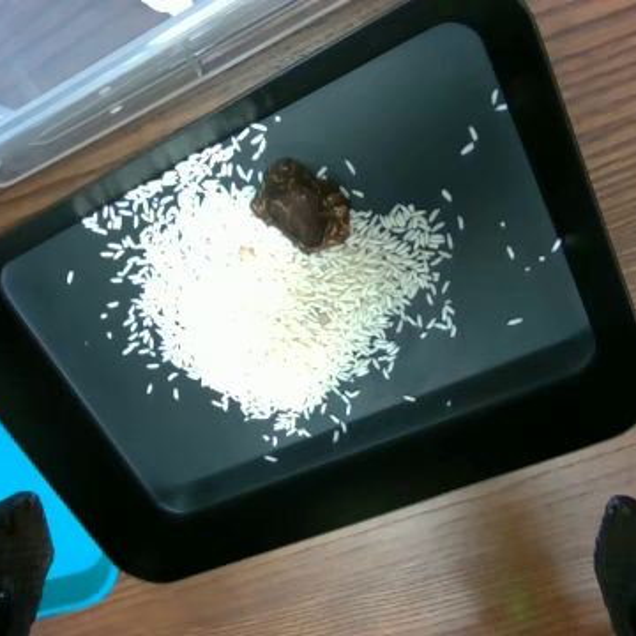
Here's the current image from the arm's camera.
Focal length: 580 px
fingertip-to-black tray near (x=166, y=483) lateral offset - 87 millimetres to the left
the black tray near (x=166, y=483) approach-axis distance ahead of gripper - 181 millimetres
